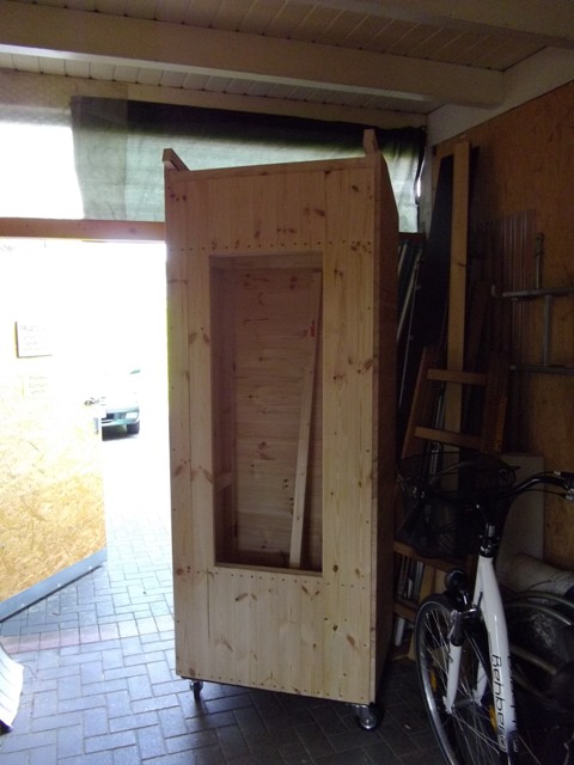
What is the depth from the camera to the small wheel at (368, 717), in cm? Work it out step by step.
Edges: (370, 704), (370, 731)
Actual size across the view ~ 11.3 cm
Size in the image = 731 - 704 = 27 px
Focal length ~ 600 px
Depth = focal length * actual size / size in the image = 600 * 11.3 / 27 = 251.1 cm
